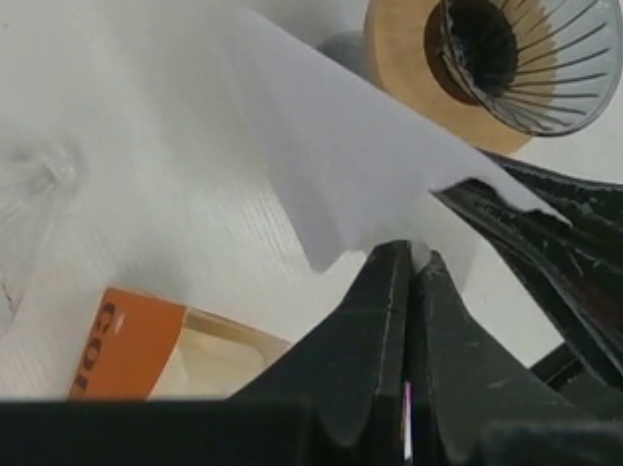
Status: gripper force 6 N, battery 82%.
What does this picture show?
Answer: Black gripper fingers are holding a white paper filter above a white table, near a glass coffee dripper and an orange box.
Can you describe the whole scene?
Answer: A white surface is seen from above, with a black gripper holding a white paper filter in the middle. A ribbed glass dripper with a wooden collar is at the top right, and an open orange box with dark lettering is at the lower left. Some clear, crumpled plastic lies at the left edge.
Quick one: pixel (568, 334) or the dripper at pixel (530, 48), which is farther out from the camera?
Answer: dripper at pixel (530, 48)
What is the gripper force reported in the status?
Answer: 6 N
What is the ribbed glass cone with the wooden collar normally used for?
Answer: It holds a filter and ground coffee while hot water is poured through to brew coffee.
